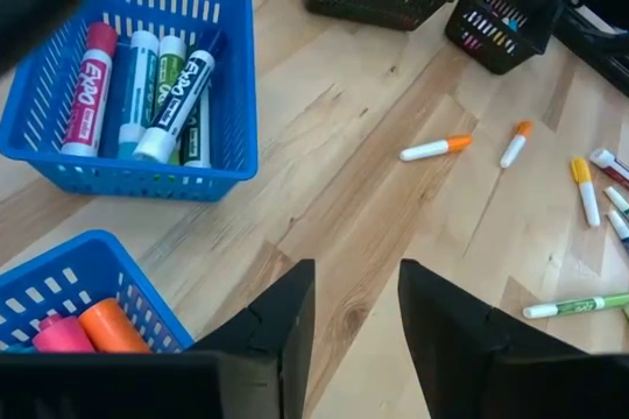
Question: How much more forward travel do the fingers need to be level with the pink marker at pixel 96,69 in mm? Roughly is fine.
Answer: 154 mm.

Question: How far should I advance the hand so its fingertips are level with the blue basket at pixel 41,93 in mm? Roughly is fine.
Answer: 104 mm.

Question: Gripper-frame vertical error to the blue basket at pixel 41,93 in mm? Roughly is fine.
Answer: Up 48 mm.

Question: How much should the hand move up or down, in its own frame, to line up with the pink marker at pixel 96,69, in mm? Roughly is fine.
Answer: Up 60 mm.

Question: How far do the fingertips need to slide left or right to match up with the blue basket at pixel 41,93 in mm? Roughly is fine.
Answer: Left 156 mm.

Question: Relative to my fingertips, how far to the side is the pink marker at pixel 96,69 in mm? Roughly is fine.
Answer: Left 154 mm.

